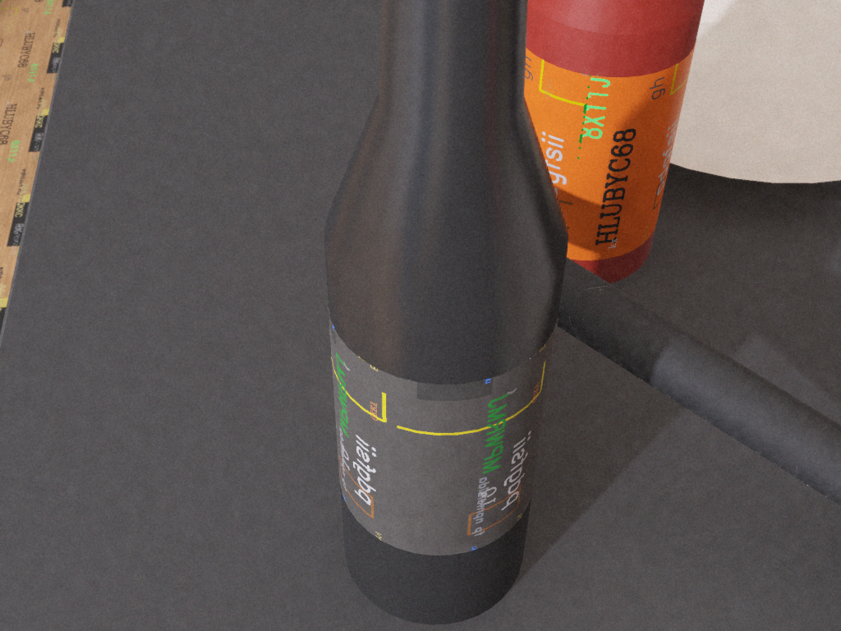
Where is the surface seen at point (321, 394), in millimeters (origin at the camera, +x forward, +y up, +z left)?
(412, -30, 37)

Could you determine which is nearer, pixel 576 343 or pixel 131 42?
pixel 576 343

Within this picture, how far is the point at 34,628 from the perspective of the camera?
34.2cm

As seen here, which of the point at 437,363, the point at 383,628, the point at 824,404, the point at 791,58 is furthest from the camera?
the point at 791,58

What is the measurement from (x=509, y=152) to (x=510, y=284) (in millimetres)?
31

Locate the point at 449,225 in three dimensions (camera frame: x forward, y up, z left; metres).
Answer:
(0.237, 0.020, -0.006)

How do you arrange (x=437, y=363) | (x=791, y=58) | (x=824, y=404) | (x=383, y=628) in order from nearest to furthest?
(x=437, y=363)
(x=383, y=628)
(x=824, y=404)
(x=791, y=58)

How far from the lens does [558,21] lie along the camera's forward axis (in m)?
0.376

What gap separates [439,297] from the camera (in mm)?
245

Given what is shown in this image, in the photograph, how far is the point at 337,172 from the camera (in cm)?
50.8

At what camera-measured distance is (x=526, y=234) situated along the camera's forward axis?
0.805 ft

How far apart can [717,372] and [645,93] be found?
0.107 m

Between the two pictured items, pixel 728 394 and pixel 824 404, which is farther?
pixel 824 404

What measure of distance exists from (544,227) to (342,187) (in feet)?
0.160

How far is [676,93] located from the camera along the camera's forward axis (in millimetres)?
402

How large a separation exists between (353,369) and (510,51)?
93 mm

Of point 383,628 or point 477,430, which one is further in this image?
point 383,628

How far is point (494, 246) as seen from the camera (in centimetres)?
24.2

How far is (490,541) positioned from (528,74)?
17.6 cm

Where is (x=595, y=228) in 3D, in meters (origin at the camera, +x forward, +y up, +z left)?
(0.432, 0.034, -0.069)

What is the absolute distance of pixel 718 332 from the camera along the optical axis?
1.435 ft

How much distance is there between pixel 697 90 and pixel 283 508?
31.4 cm

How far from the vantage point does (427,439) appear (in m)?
0.279
